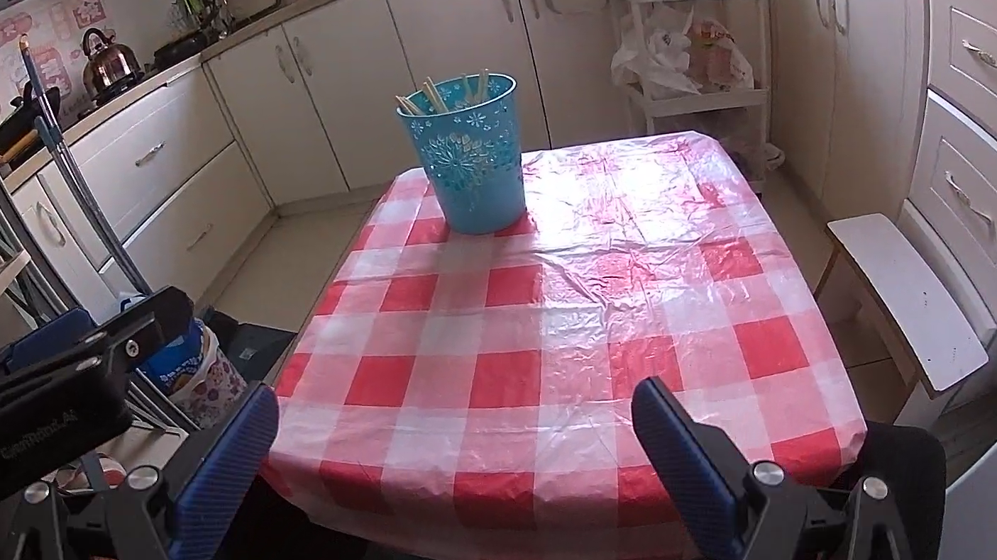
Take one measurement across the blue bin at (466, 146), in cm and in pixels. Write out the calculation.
Real span ≈ 10.7 cm
Opposite edges: (421, 159), (519, 150)
Span in the image = sqrt((519 - 421)^2 + (159 - 150)^2) = 98 px
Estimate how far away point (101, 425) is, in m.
0.076
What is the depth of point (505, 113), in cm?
42.6
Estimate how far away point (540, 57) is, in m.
1.134
